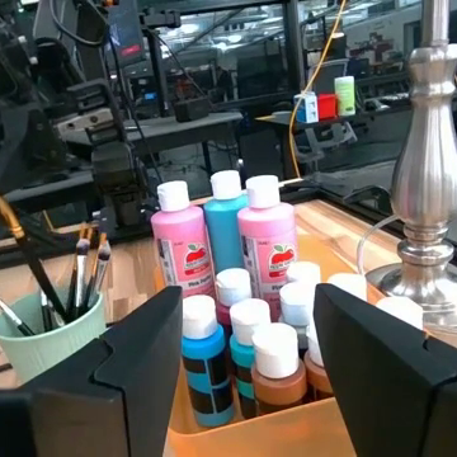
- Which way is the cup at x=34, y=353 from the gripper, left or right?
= left
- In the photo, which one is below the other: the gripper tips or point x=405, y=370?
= point x=405, y=370
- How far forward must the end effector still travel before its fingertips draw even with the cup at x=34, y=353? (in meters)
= 0.135
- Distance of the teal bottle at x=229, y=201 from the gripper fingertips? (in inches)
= 11.1
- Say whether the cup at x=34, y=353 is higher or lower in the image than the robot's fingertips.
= lower
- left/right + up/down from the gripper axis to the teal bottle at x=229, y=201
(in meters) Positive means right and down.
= [0.001, 0.055]
